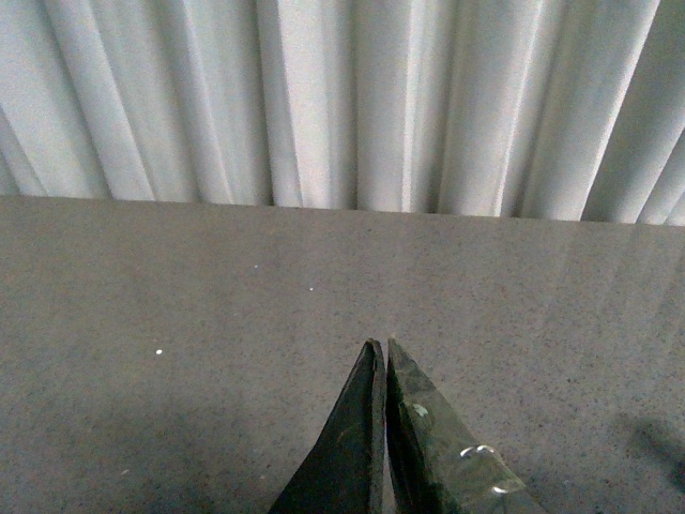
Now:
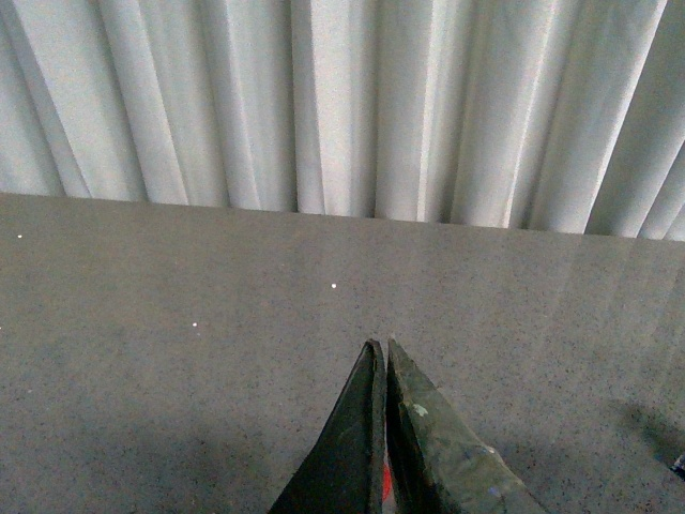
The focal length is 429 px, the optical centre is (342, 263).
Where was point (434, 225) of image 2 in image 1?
[420, 216]
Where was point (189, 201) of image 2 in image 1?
[155, 197]
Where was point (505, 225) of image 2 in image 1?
[497, 214]
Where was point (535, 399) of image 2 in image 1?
[535, 416]
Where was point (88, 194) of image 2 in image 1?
[43, 191]
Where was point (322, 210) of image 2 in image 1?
[299, 202]
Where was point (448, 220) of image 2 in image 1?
[436, 209]
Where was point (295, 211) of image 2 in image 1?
[271, 204]
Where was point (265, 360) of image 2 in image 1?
[234, 379]
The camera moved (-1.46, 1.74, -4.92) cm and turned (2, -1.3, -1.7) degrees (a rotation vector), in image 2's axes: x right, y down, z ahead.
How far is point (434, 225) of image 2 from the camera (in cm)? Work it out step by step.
Match in image 1: (420, 216)
Lens distortion: small
Without the rotation = (420, 216) rotated by (-2, 1.3, 1.7) degrees = (431, 233)
Shift in y = 233 - 225 = 8 px, too small to triangulate
Depth by eye ~ 71.7 cm
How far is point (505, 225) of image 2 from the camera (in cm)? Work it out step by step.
Match in image 1: (497, 214)
Lens distortion: small
Without the rotation = (497, 214) rotated by (-2, 1.3, 1.7) degrees = (509, 234)
Shift in y = 234 - 225 = 9 px, too small to triangulate
Depth by eye ~ 71.3 cm
